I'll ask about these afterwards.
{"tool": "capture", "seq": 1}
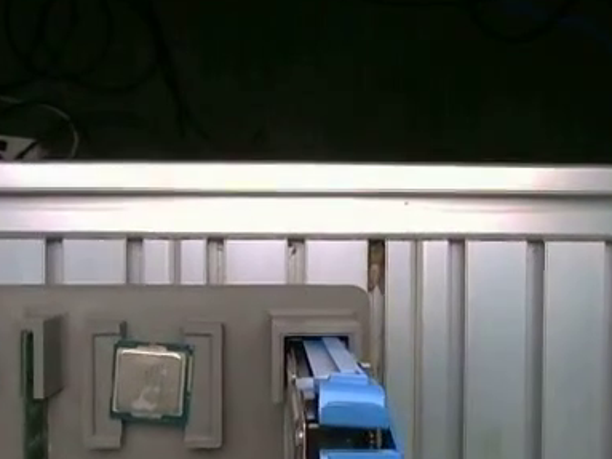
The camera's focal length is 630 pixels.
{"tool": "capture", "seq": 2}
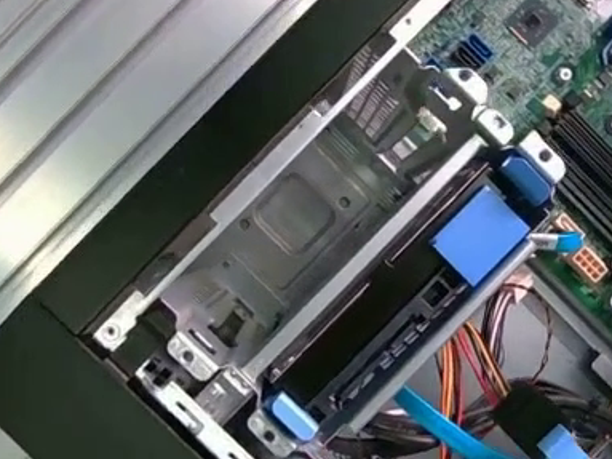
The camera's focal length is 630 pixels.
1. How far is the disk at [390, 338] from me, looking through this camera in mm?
206 millimeters
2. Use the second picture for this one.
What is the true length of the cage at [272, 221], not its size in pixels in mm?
131 millimeters
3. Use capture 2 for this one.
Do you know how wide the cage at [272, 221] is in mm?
54 millimeters
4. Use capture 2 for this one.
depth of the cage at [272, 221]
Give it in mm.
356 millimeters
